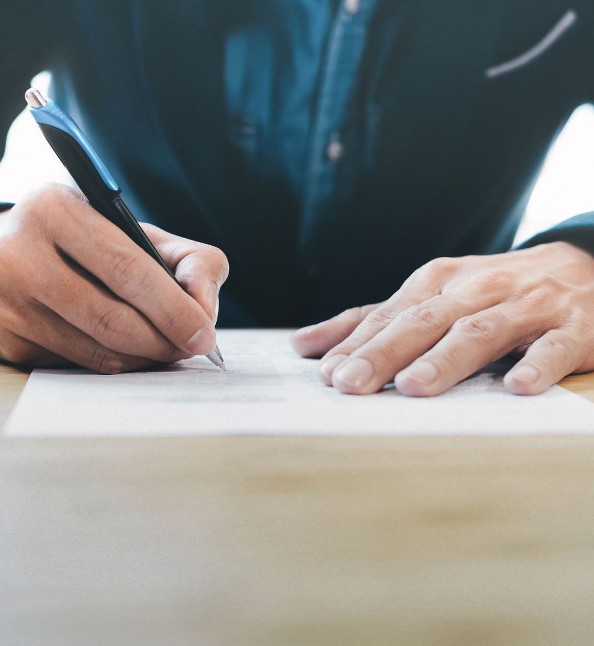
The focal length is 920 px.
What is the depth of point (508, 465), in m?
0.280
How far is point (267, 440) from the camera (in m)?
0.280
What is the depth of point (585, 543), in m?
0.281
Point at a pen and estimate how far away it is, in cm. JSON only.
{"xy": [92, 177], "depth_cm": 35.7}
